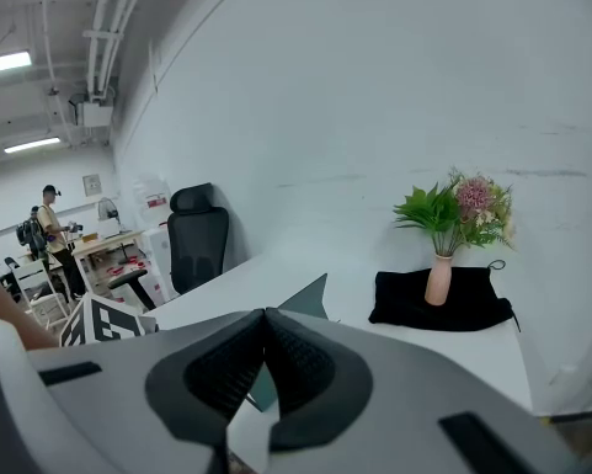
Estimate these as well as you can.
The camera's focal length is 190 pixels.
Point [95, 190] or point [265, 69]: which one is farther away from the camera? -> Point [95, 190]
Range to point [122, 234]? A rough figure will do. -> 201 cm
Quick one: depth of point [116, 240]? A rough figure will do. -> 181 cm
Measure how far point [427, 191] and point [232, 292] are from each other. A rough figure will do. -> 65 cm
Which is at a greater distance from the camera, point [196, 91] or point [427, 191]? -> Point [196, 91]
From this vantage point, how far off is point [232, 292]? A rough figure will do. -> 58 cm
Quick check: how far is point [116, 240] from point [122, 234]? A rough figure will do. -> 25 cm
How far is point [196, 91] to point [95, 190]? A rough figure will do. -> 461 cm
